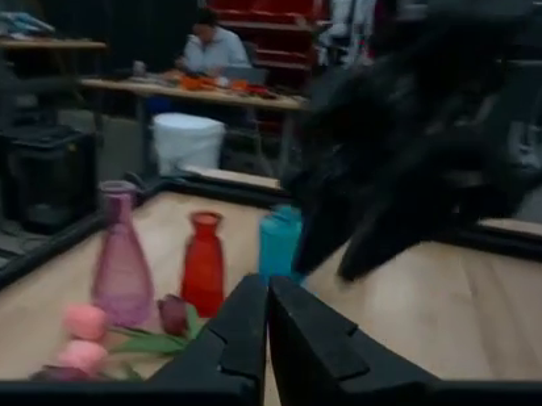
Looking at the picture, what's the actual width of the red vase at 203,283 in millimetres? 41 mm
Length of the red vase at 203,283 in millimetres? 116 mm
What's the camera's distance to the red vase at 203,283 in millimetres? 458 mm
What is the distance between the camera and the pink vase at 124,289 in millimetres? 438 mm
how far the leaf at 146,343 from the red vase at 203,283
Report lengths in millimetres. 86 mm
